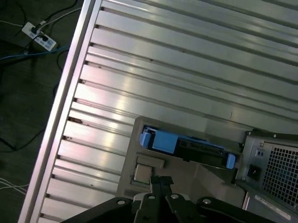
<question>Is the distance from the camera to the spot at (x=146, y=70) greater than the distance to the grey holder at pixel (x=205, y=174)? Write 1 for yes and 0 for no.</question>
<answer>1</answer>
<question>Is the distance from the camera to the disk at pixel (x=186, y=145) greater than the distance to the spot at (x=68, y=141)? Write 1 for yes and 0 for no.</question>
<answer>0</answer>
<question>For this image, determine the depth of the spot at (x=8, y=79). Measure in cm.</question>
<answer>116.5</answer>
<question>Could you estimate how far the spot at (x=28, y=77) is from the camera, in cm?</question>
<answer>116.8</answer>
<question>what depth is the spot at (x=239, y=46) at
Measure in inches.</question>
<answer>15.4</answer>
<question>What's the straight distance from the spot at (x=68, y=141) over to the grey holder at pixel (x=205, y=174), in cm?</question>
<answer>26.9</answer>
